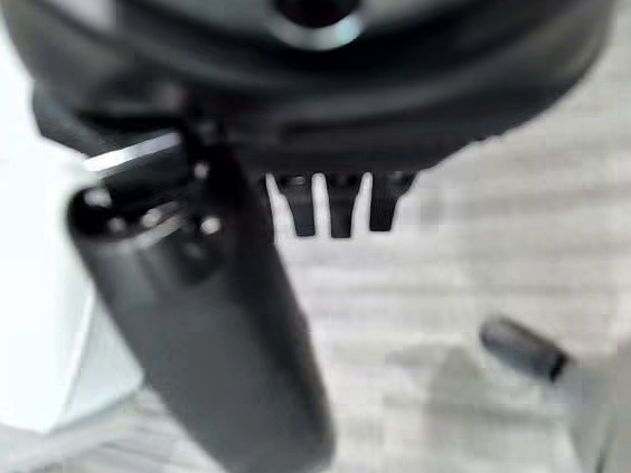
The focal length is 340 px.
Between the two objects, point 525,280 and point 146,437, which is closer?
point 525,280

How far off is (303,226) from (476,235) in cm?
50.6

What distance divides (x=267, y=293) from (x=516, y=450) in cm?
65.0

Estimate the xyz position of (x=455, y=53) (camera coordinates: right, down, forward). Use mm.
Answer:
(19, -24, 46)

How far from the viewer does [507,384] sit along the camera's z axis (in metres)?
0.532

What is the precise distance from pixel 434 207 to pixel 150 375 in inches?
24.29

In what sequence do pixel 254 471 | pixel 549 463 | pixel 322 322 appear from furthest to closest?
pixel 322 322 > pixel 549 463 > pixel 254 471

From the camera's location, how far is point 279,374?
67mm

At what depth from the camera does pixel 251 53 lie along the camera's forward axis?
4.5 centimetres

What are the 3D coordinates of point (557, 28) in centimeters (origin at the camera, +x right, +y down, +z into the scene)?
(3.3, -2.8, 4.6)

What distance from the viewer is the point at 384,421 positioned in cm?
60.2

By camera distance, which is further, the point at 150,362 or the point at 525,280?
the point at 525,280

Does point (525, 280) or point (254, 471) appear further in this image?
point (525, 280)

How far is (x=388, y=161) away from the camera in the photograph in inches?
2.89

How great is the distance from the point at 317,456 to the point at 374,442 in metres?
0.631

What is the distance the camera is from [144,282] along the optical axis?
0.053m

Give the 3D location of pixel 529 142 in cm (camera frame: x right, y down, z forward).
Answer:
(36.7, -16.1, 57.2)

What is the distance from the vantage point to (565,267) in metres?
0.524

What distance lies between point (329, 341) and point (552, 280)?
408mm

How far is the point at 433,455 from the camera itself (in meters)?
0.559

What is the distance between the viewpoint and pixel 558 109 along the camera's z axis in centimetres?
56.3

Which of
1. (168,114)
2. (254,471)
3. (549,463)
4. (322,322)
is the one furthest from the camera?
(322,322)
